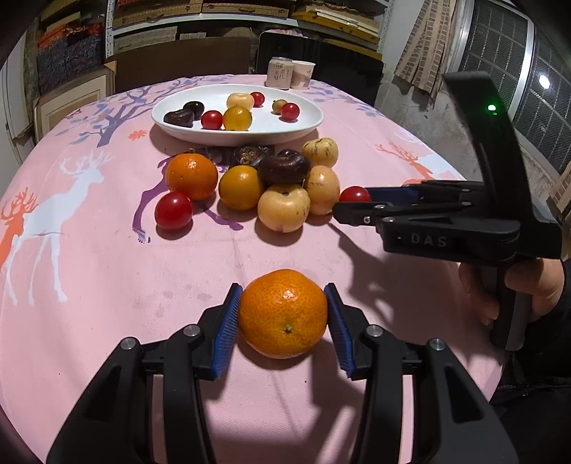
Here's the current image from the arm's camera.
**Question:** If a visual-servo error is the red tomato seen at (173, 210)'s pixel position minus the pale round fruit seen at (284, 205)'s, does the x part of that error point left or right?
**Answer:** left

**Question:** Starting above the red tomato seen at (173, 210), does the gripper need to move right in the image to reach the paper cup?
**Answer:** yes

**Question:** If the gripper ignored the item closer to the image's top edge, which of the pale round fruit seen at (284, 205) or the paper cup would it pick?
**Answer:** the pale round fruit

